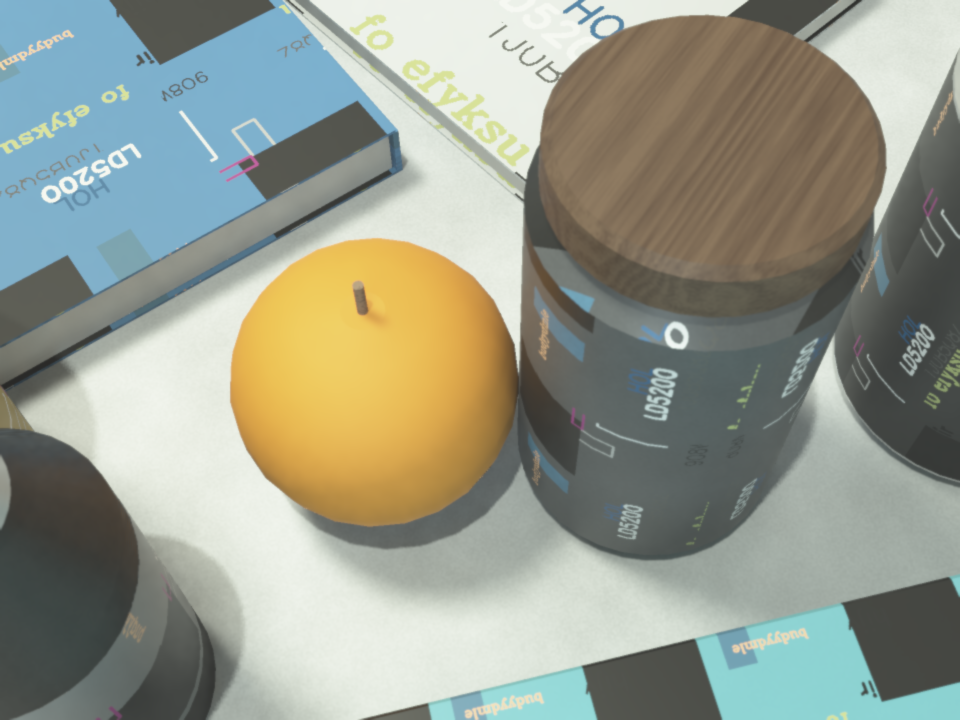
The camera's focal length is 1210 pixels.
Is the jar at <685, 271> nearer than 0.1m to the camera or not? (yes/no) no
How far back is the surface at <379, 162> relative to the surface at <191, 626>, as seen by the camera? ~0.091m
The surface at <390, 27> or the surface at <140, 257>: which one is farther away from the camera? the surface at <390, 27>
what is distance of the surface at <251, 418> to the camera ~0.275m
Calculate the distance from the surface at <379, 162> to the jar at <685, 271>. ~0.181m
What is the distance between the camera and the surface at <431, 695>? ~0.290m
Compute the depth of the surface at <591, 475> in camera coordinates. ~0.271m
